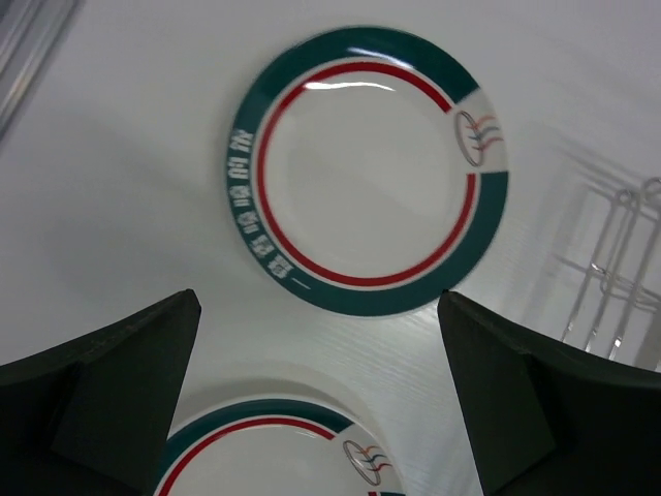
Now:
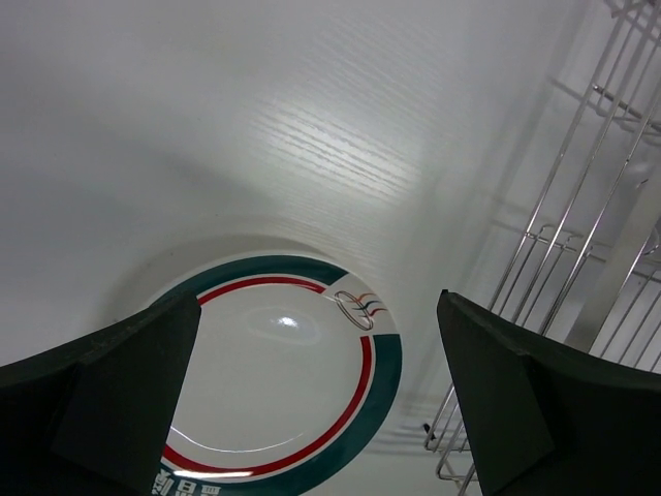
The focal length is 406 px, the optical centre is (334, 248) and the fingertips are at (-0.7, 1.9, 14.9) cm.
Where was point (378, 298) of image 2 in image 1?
[384, 452]
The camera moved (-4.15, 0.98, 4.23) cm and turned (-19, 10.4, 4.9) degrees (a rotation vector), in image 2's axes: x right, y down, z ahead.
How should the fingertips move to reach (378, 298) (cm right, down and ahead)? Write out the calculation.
Same point in image 1: (384, 452)
Lens distortion: small
With the camera's turn undone = (384, 452) rotated by (19, -10.4, -4.9) degrees = (318, 300)
Parallax in x = 318 - 378 = -60 px
Pixels from centre = 318 - 334 = -16 px
Depth = (focal length × move right - pixels from centre × move ahead) / parallax = (406 × (-4.15) - (-16) × 4.23) / (-60) = (-1684.9 - (-67.68)) / (-60) = -1617.22 / (-60) = 27.0 cm
Right of the camera = (x - centre x) × depth / focal length = (378 - 334) × 27.0 / 406 = 2.9 cm
Down from the camera = (y - centre y) × depth / focal length = (298 - 248) × 27.0 / 406 = 3.3 cm
Offset = (right, down, depth) - fingertips = (2.9, 3.3, 27.0) - (-0.7, 1.9, 14.9) = (3.6, 1.4, 12.1) cm
Between the fingers? no
